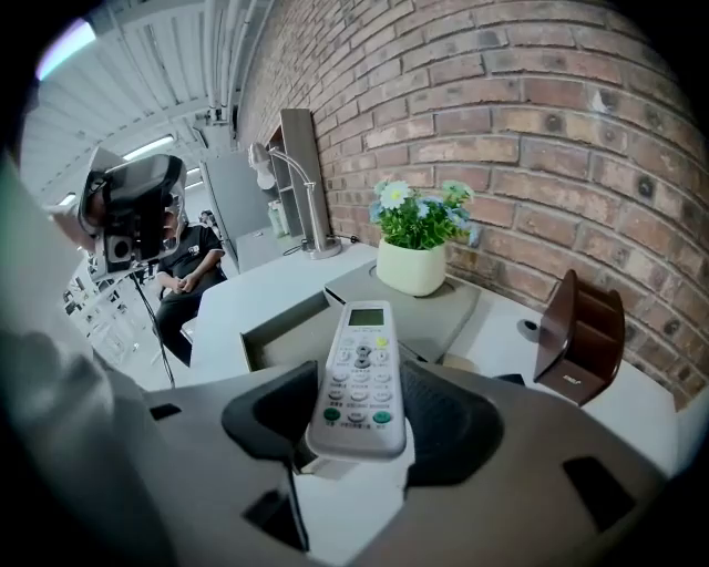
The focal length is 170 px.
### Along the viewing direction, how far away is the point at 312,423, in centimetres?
Looks like 6.9 centimeters.

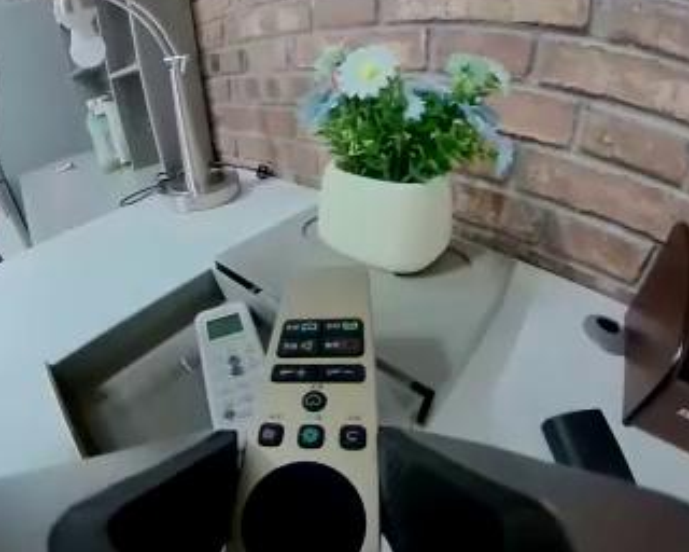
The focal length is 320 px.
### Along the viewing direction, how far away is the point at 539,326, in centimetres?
Looks like 30.4 centimeters.

